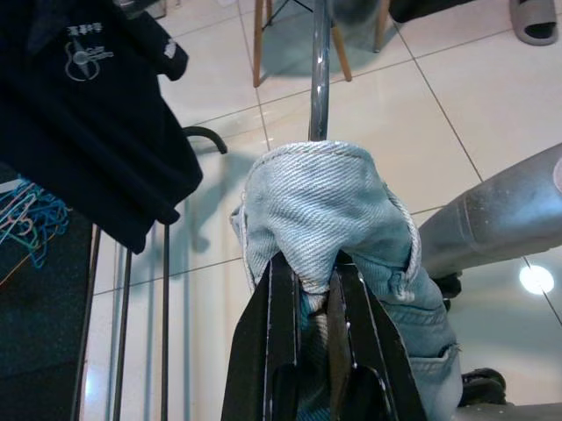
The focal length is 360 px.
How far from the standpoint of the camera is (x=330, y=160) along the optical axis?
85 mm

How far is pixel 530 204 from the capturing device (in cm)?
33.0

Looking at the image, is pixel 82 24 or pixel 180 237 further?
pixel 180 237

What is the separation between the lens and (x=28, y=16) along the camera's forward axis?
0.528 m

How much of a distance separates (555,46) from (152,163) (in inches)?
49.06

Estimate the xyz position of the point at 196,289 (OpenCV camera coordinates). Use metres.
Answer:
(-0.238, 0.218, 0.977)

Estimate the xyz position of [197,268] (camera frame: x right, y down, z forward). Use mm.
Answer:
(-242, 164, 1006)

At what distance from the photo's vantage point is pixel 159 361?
88.8cm

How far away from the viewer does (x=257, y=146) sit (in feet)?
3.848

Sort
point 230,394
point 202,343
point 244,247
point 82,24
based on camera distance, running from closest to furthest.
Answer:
1. point 230,394
2. point 244,247
3. point 82,24
4. point 202,343

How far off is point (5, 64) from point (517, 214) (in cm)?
71.1

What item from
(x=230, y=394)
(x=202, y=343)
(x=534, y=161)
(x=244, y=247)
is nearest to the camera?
(x=230, y=394)

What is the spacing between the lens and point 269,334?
7.0cm

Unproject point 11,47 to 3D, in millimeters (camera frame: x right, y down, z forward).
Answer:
(-407, -247, 527)

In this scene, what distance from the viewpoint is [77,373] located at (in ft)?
2.781

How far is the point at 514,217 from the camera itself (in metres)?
0.347

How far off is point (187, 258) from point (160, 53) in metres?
0.561

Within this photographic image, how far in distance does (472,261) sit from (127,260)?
82.2 cm

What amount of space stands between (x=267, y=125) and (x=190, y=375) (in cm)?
80.2

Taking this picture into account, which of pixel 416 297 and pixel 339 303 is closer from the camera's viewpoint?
pixel 339 303

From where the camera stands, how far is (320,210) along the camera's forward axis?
0.086 meters

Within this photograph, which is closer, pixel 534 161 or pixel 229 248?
pixel 534 161

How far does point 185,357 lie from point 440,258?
0.707 metres
